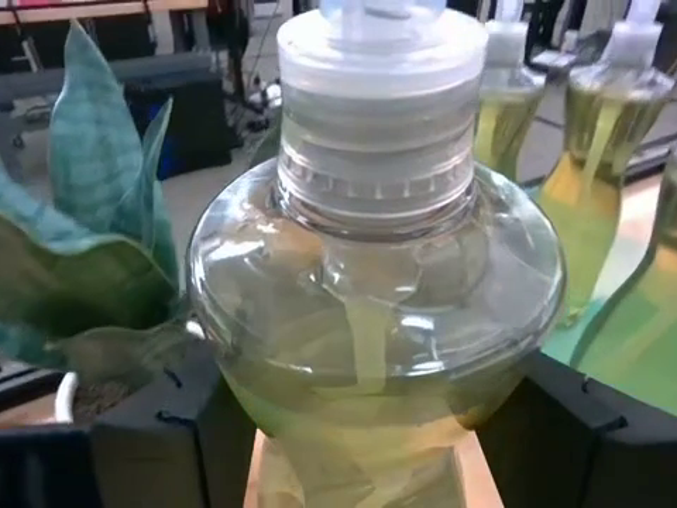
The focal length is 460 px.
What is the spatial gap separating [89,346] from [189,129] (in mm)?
2371

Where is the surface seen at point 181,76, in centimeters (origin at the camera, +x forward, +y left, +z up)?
(226.6, 79.0, 88.7)

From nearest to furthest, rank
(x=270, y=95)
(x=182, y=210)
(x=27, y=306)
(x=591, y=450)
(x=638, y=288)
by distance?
1. (x=591, y=450)
2. (x=27, y=306)
3. (x=638, y=288)
4. (x=182, y=210)
5. (x=270, y=95)

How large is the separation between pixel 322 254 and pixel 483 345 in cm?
2.8

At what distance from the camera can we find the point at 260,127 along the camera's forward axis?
2.915 meters

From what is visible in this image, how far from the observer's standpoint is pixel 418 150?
2.59 inches

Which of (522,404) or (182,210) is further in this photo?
(182,210)

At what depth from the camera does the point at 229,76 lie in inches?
122.45

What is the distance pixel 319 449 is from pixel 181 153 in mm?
2519

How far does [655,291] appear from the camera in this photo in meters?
0.250

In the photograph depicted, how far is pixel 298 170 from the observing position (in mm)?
71

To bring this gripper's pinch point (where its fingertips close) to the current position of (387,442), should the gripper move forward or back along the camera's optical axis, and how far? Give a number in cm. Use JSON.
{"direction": "back", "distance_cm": 3.4}

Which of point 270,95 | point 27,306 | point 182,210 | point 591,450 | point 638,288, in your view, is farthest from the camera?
point 270,95

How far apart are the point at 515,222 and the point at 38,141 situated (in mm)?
3241

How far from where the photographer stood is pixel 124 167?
230mm

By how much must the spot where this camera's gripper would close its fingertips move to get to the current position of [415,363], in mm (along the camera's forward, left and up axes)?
(-41, -4, 4)

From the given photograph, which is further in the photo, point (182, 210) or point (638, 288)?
point (182, 210)

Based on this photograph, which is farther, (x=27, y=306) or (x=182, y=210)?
(x=182, y=210)

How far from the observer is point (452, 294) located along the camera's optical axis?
7.2 centimetres

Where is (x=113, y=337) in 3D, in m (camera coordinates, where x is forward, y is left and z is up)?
(0.184, 0.093, -0.034)

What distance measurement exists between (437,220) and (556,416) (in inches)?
1.35

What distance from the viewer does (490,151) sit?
1.006 feet

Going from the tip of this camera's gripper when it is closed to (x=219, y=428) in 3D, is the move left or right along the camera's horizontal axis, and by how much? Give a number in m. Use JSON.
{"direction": "left", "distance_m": 0.026}

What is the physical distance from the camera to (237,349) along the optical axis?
71 mm

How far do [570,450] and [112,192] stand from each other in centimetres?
22.0

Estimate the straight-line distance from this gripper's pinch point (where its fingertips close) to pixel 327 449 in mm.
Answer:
35

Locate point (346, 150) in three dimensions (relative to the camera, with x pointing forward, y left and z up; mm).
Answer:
(66, -1, 15)
